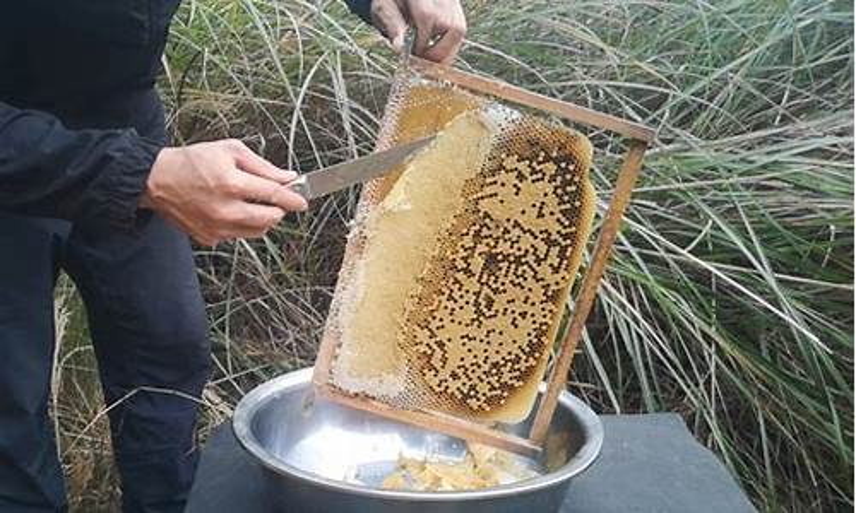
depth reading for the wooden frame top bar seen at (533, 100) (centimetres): 143
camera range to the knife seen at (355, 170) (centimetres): 143
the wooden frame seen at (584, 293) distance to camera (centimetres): 148
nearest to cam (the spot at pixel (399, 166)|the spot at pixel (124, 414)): spot at pixel (399, 166)
